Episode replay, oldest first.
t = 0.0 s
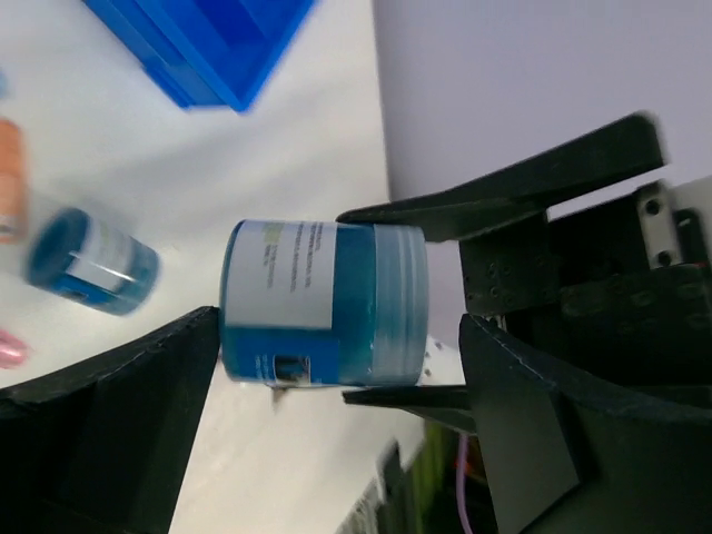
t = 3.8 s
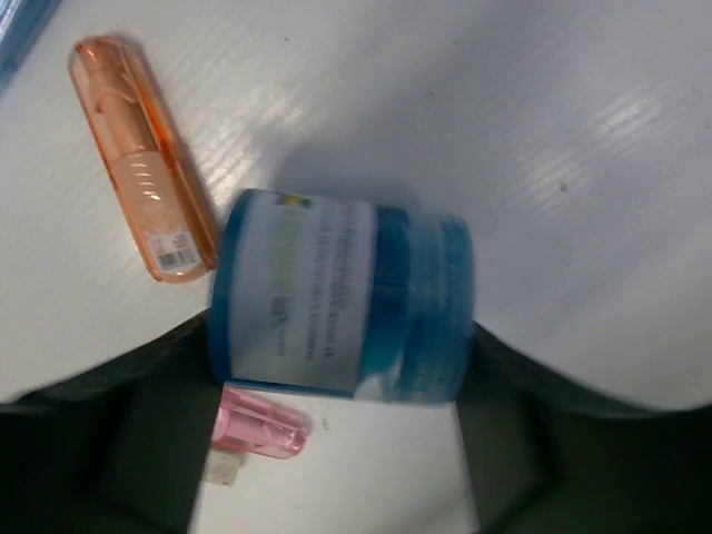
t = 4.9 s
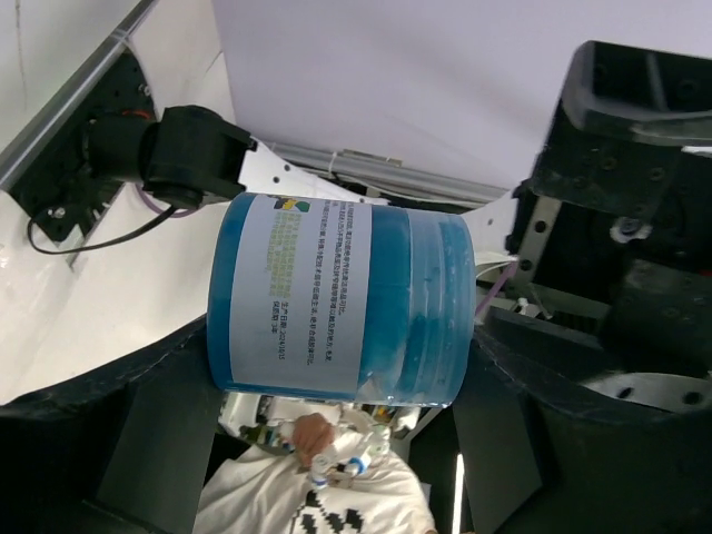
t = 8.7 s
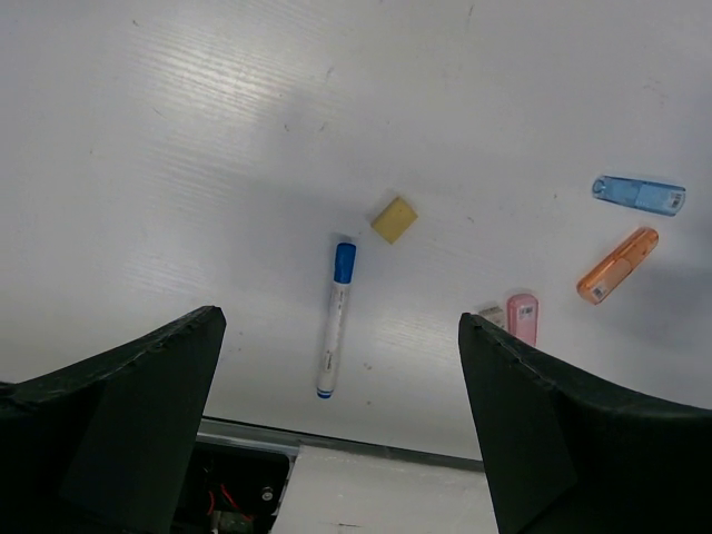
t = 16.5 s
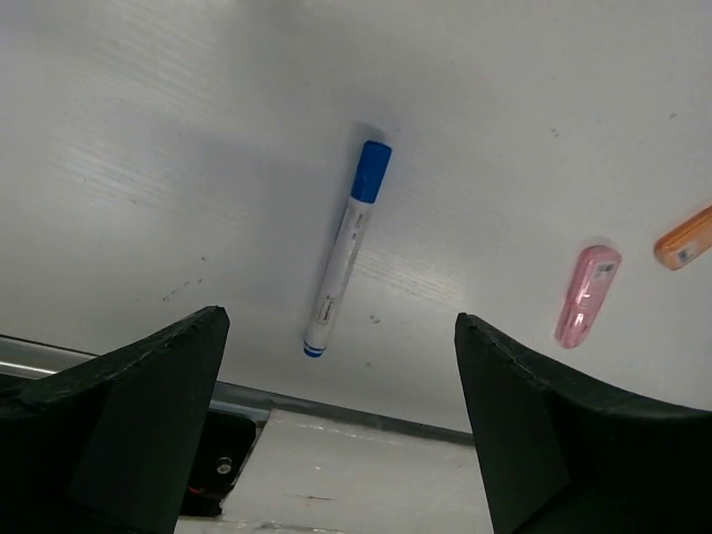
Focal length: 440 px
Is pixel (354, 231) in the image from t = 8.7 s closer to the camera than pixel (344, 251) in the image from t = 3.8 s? No.
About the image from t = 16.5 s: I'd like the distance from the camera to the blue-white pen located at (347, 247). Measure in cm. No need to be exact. 27cm.
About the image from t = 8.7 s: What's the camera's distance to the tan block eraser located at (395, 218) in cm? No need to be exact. 35cm.
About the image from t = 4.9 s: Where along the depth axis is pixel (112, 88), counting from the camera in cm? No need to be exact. 42cm.
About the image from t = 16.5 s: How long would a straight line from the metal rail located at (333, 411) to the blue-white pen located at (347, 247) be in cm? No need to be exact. 14cm.
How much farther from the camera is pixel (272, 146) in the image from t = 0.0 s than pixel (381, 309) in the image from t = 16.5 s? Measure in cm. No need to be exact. 22cm.
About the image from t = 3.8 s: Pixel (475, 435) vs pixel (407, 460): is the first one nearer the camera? Yes.
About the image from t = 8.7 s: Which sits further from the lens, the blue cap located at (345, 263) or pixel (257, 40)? The blue cap located at (345, 263).
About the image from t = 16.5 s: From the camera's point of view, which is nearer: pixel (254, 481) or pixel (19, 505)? Pixel (19, 505).
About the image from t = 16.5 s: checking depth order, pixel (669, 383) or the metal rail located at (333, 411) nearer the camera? The metal rail located at (333, 411).
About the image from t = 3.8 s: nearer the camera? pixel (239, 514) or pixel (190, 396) Pixel (190, 396).
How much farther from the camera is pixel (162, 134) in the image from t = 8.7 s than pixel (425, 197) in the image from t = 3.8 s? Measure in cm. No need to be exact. 15cm.
